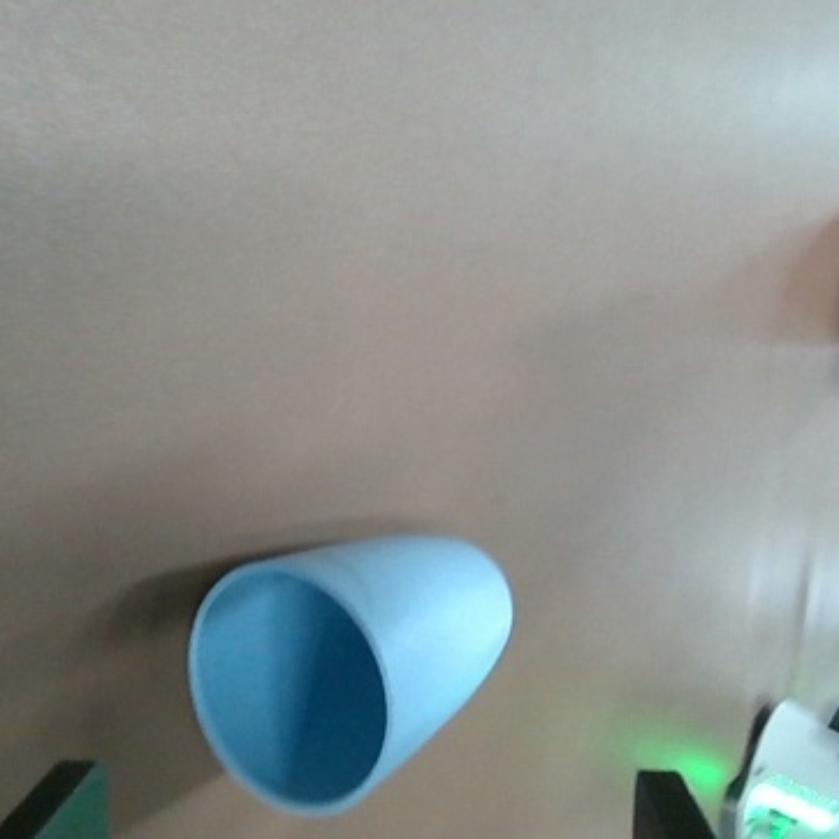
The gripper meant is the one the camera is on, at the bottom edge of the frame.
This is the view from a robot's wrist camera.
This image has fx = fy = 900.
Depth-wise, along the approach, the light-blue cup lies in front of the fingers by 17 centimetres.
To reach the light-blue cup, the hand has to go left.
